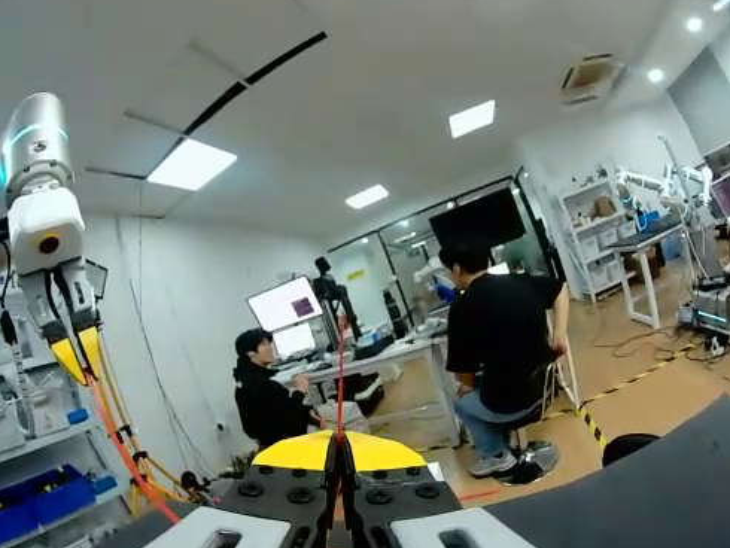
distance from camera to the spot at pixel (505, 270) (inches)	74.9
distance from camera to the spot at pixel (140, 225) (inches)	98.7
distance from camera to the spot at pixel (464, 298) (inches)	48.9
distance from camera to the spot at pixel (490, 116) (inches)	127.8
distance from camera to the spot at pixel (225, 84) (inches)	61.8
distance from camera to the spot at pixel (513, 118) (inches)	133.1
